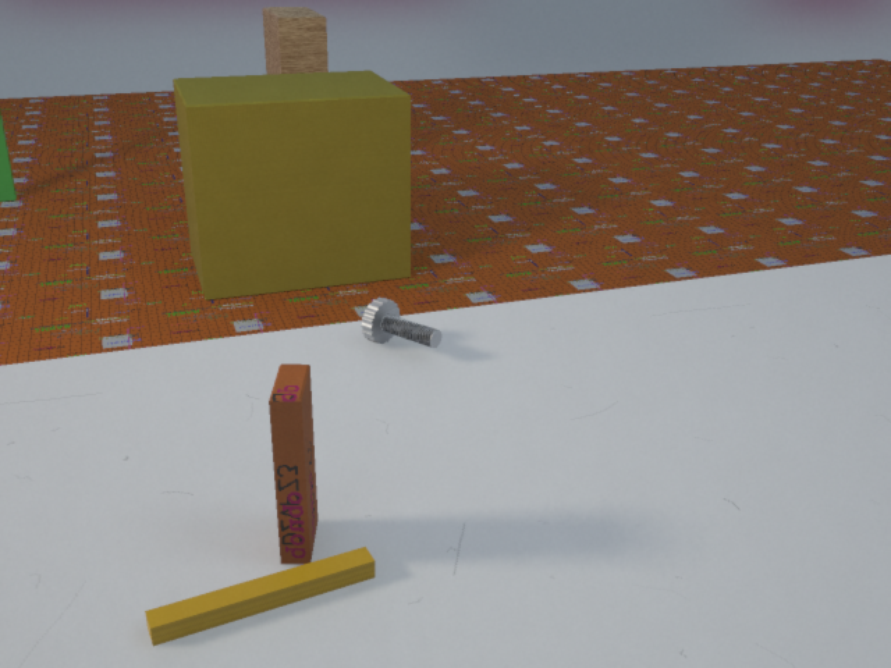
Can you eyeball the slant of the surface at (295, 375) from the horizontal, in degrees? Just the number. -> 0
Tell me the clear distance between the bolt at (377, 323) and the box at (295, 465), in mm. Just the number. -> 141
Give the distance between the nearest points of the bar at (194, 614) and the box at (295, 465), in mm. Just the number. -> 7
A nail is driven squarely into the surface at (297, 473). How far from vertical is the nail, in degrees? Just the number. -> 90
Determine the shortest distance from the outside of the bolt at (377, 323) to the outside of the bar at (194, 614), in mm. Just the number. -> 160
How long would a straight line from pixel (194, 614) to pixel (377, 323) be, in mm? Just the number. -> 217
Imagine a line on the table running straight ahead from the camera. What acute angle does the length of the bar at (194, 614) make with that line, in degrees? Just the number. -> 63
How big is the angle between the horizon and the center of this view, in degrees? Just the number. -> 25
